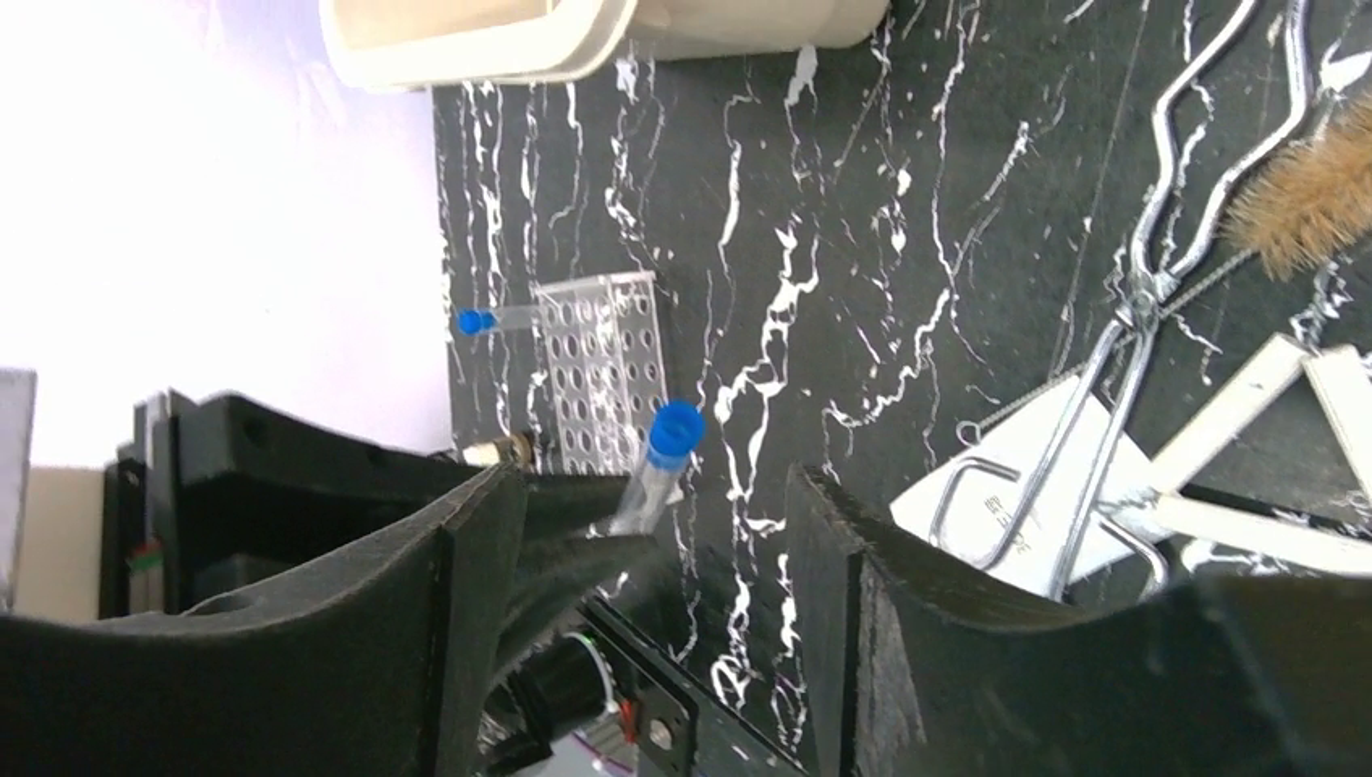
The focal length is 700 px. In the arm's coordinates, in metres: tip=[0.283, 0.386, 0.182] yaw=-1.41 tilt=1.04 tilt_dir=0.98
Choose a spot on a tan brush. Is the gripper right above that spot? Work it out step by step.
Tan brush: at (1303, 209)
Where the gripper would land: (1014, 373)
Error right in the picture: about 0.075 m
Error up in the picture: about 0.056 m
Picture right, in the arm's axes = (cos(yaw), sin(yaw)) = (cos(-1.41), sin(-1.41)) = (0.160, -0.987)
Picture up, in the arm's axes = (-sin(yaw), cos(yaw)) = (0.987, 0.160)
Move = error right * picture right + error up * picture up = 0.075 * (0.160, -0.987) + 0.056 * (0.987, 0.160) = (0.067, -0.065) m
Target = tip + move = (0.283, 0.386) + (0.067, -0.065) = (0.350, 0.321) m
Distance to move = sqrt(0.067^2 + (-0.065)^2) = 0.093 m
Lined up (within 0.02 m)? 0.093 >= 0.02, so no
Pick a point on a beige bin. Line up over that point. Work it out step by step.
Beige bin: at (487, 41)
Where the gripper would land: (1014, 373)
Error right in the picture: about -0.091 m
Error up in the picture: about 0.104 m
Picture right, in the arm's axes = (cos(yaw), sin(yaw)) = (cos(-1.41), sin(-1.41)) = (0.160, -0.987)
Picture up, in the arm's axes = (-sin(yaw), cos(yaw)) = (0.987, 0.160)
Move = error right * picture right + error up * picture up = -0.091 * (0.160, -0.987) + 0.104 * (0.987, 0.160) = (0.088, 0.106) m
Target = tip + move = (0.283, 0.386) + (0.088, 0.106) = (0.371, 0.492) m
Distance to move = sqrt(0.088^2 + 0.106^2) = 0.138 m
Lined up before the move (within 0.02 m)? 0.138 >= 0.02, so no
